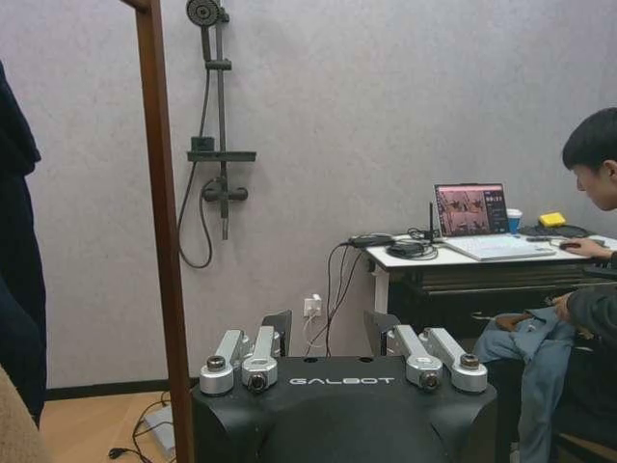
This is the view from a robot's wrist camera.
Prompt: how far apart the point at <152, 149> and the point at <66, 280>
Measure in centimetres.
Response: roughly 121.7 cm

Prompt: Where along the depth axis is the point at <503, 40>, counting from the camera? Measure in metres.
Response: Its depth is about 1.756 m.

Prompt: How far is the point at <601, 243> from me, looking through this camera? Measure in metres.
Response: Close to 1.534 m.

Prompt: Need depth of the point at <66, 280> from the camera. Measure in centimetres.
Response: 168.4 cm or so.

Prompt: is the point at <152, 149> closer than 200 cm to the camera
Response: Yes

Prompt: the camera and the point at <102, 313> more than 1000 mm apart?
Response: Yes

